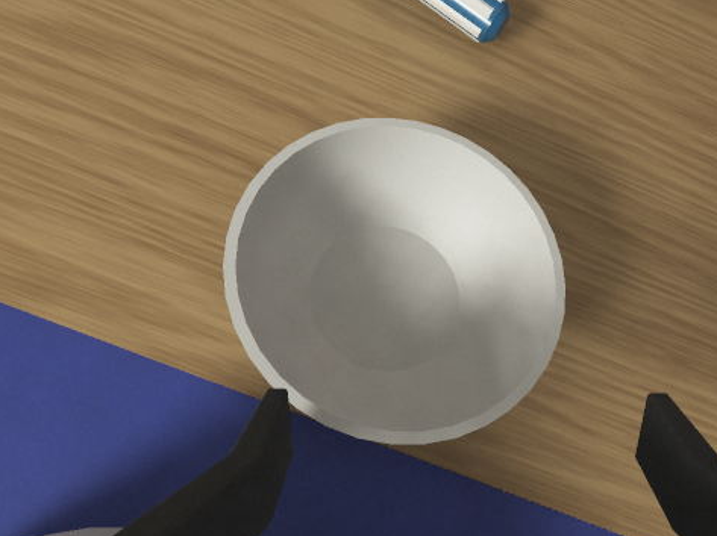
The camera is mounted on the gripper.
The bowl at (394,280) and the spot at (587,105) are 5 inches apart.
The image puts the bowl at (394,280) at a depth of 7 inches.
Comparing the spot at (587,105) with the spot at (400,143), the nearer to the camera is the spot at (400,143).
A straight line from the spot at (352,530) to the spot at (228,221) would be 4 inches long.
